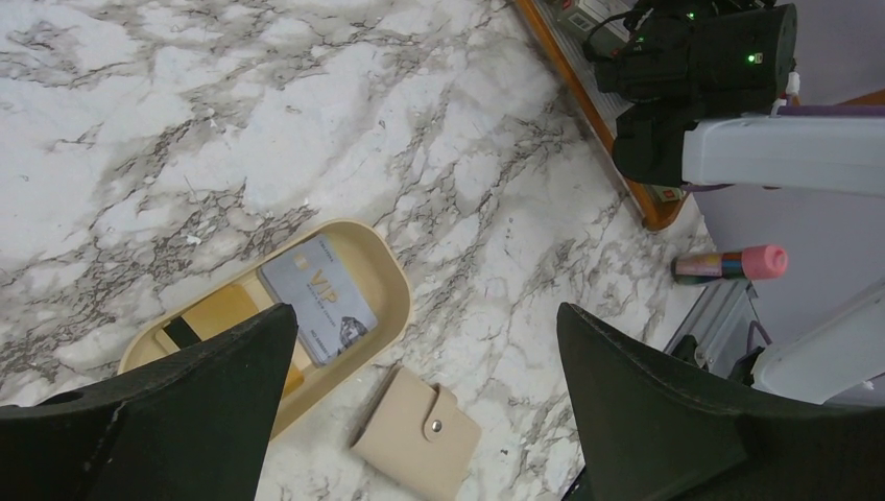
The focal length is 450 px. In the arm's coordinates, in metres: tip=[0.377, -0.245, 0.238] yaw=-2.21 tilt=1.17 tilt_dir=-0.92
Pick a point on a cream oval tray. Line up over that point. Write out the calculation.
Cream oval tray: pixel (363, 253)
Going straight down, the gripper lands at: (267, 336)
Offset right in the picture ≈ 0.066 m
Offset up in the picture ≈ 0.067 m
Picture right, in the arm's axes = (cos(yaw), sin(yaw)) = (cos(-2.21), sin(-2.21)) = (-0.597, -0.803)
Picture up, in the arm's axes = (-sin(yaw), cos(yaw)) = (0.803, -0.597)
Move = offset right × picture right + offset up × picture up = 0.066 × (-0.597, -0.803) + 0.067 × (0.803, -0.597) = (0.014, -0.093) m
Goal = tip + move = (0.377, -0.245) + (0.014, -0.093) = (0.391, -0.338) m
Length of the move = √(0.014² + (-0.093)²) = 0.094 m
Lined up already (within 0.02 m)? 0.094 ≥ 0.02, so no
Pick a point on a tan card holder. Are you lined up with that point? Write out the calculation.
Tan card holder: pixel (419, 435)
Going straight down, the gripper lands at: (267, 336)
Offset right in the picture ≈ 0.120 m
Offset up in the picture ≈ -0.078 m
Picture right, in the arm's axes = (cos(yaw), sin(yaw)) = (cos(-2.21), sin(-2.21)) = (-0.597, -0.803)
Picture up, in the arm's axes = (-sin(yaw), cos(yaw)) = (0.803, -0.597)
Move = offset right × picture right + offset up × picture up = 0.120 × (-0.597, -0.803) + (-0.078) × (0.803, -0.597) = (-0.134, -0.050) m
Goal = tip + move = (0.377, -0.245) + (-0.134, -0.050) = (0.243, -0.295) m
Length of the move = √((-0.134)² + (-0.050)²) = 0.143 m
Lined up (within 0.02 m)? 0.143 ≥ 0.02, so no
